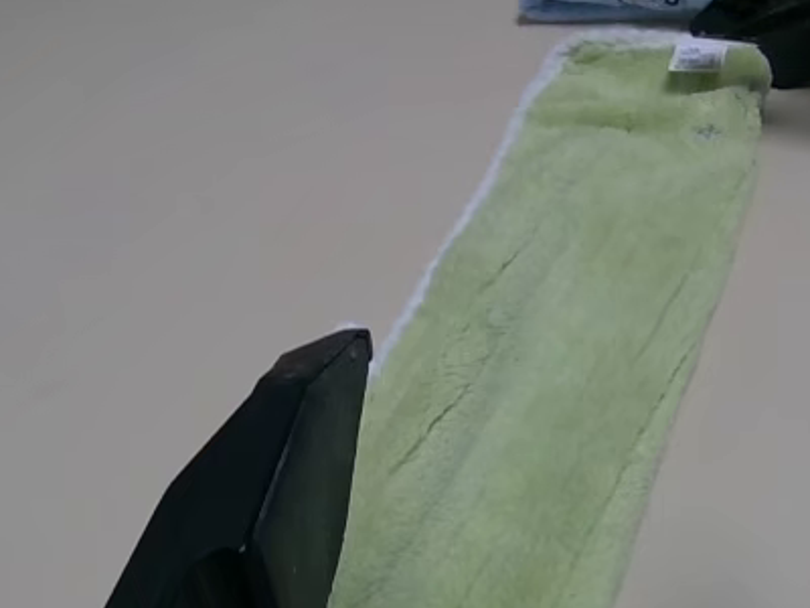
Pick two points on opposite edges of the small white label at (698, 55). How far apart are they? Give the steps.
Real size ≈ 2.6 cm
Endpoints: (673, 55), (723, 55)
Apparent size = 723 - 673 = 50 px
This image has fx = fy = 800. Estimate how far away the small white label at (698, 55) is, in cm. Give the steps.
Depth = focal length * real size / apparent size = 800 * 2.6 / 50 = 41.6 cm
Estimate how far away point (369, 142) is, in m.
0.43
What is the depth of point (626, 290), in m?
0.30
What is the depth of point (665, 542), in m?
0.23
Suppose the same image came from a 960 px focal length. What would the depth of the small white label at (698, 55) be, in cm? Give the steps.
Depth = focal length * real size / apparent size = 960 * 2.6 / 50 = 49.9 cm
